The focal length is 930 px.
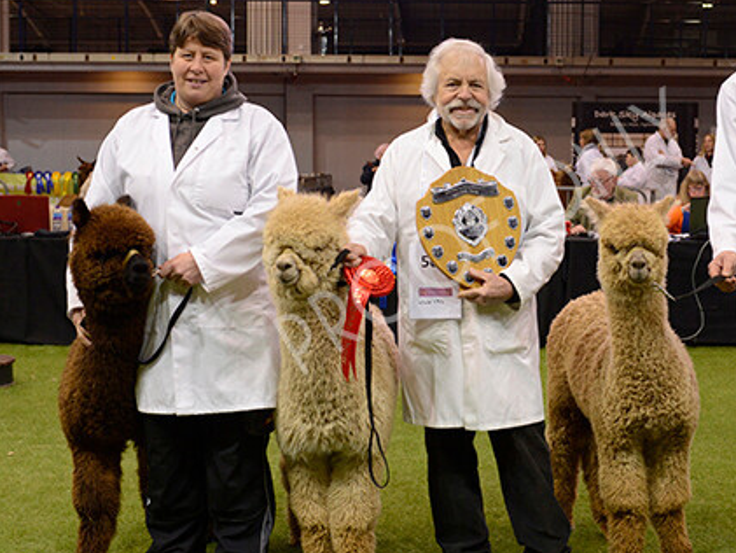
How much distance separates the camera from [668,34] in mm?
26874

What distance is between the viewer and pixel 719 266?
2.77 metres

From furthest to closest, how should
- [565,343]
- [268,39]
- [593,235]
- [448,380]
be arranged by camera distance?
[268,39] → [593,235] → [565,343] → [448,380]

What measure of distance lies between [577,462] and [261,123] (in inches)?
67.9

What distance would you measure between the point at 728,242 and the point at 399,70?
539 inches

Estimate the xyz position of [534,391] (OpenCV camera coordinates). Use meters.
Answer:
(0.53, 0.36, 2.92)

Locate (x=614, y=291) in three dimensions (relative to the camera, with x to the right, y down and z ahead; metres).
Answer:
(0.79, 0.05, 2.93)

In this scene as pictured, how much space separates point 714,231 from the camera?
2906mm

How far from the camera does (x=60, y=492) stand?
14.0 feet

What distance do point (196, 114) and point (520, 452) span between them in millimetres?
1496

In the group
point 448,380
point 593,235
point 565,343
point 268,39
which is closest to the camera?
point 448,380

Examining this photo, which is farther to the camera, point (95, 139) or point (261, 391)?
point (95, 139)

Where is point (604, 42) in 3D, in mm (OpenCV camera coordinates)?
(7660, -7599, 29396)

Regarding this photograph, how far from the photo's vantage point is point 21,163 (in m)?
18.4

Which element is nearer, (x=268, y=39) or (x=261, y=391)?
(x=261, y=391)

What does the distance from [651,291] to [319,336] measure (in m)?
1.06

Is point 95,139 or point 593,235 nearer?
point 593,235

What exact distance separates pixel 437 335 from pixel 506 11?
2651 centimetres

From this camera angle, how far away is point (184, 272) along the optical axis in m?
2.89

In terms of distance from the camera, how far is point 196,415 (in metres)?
3.08

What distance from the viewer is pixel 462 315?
9.45 feet

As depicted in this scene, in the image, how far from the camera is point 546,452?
299cm

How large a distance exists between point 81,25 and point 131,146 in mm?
30804
